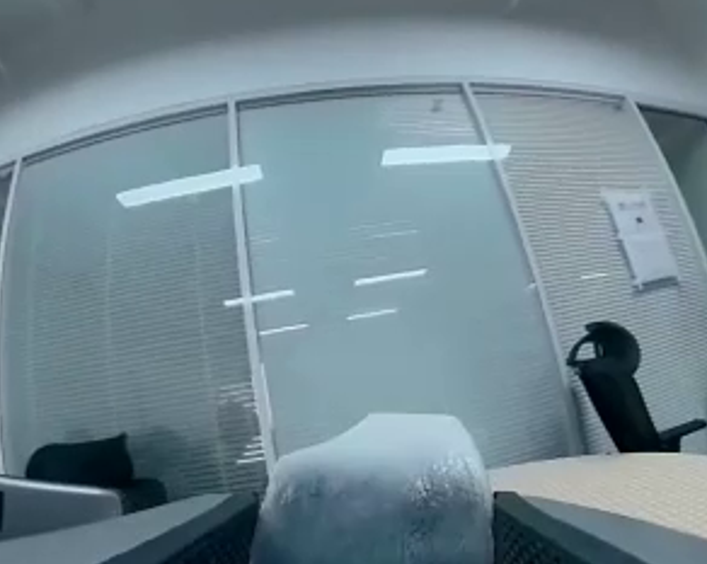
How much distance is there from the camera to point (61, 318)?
119.5cm

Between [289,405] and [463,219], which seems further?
[463,219]

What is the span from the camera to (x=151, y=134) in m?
1.46

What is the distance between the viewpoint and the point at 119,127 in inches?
56.85

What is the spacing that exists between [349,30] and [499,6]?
1.01m

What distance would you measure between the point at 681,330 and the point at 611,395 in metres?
0.90

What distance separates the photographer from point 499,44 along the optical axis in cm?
177.6

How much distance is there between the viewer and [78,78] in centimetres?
155.3

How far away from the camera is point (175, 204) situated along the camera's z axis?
135.6cm

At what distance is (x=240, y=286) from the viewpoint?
126.2 cm

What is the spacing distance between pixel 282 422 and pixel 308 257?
1.886ft

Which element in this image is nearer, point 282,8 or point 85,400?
point 85,400

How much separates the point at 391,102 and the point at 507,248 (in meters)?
0.82

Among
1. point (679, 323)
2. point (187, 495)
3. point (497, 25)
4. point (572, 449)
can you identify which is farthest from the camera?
point (497, 25)

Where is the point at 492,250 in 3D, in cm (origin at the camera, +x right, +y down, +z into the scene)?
(53.6, -12.7, 136.0)

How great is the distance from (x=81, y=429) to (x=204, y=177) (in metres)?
1.05

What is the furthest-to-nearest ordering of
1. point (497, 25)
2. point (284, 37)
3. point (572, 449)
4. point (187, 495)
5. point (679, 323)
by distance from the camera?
point (497, 25) → point (284, 37) → point (679, 323) → point (572, 449) → point (187, 495)

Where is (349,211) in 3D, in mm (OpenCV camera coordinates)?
(-14, -265, 1376)

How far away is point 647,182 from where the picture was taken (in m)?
1.56

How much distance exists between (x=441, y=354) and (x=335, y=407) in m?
0.41

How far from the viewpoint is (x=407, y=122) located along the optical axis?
1539 mm

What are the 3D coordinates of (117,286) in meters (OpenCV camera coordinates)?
(-0.879, 0.005, 1.245)

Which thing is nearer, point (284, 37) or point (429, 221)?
point (429, 221)
